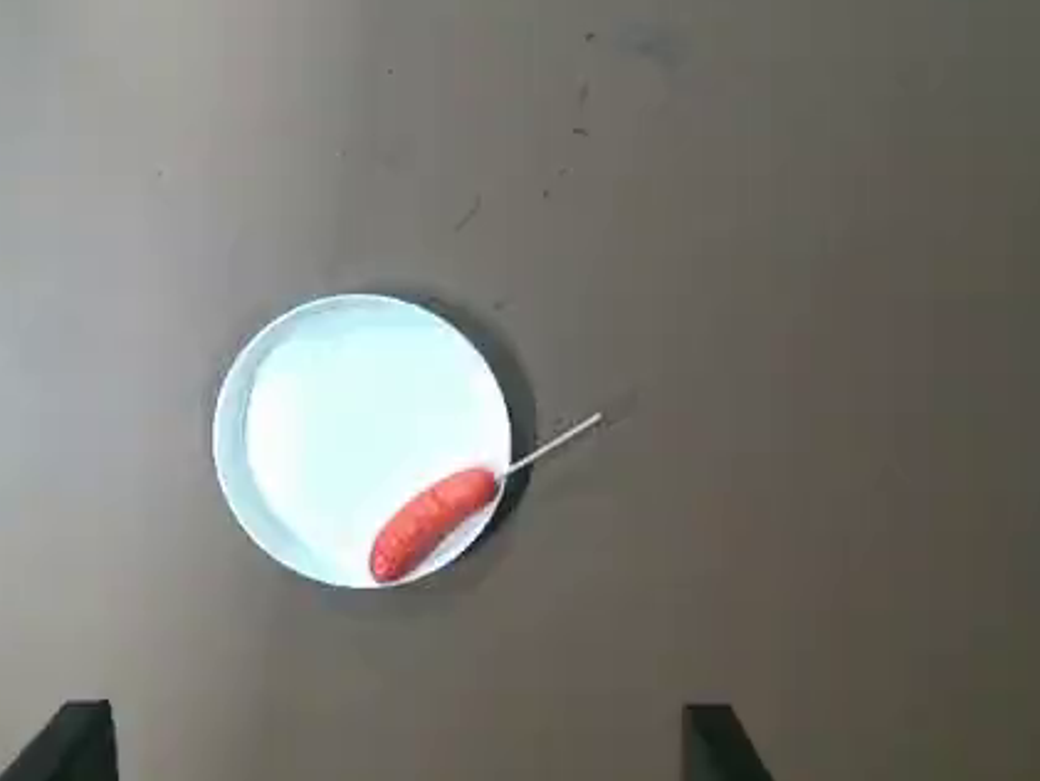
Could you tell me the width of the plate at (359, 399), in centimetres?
18.0 centimetres

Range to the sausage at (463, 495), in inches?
22.7 inches

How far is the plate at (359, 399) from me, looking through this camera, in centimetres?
59.5 centimetres

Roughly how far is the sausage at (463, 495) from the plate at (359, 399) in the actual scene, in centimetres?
8.8 centimetres

